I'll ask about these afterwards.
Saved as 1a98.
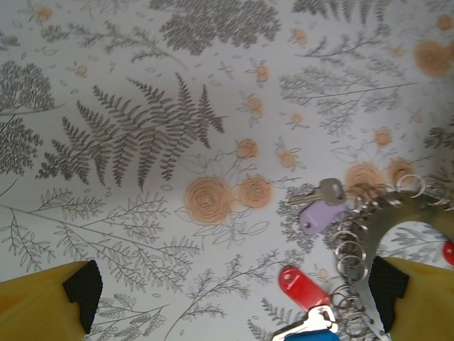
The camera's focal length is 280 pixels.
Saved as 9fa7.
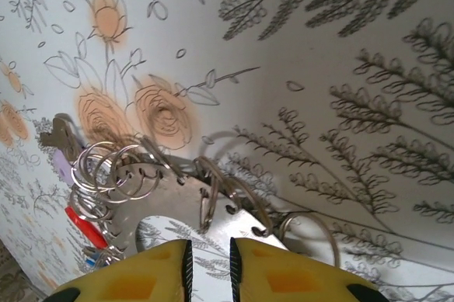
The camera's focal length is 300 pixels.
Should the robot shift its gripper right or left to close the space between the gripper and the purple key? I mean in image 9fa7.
left
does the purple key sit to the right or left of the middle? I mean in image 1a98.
right
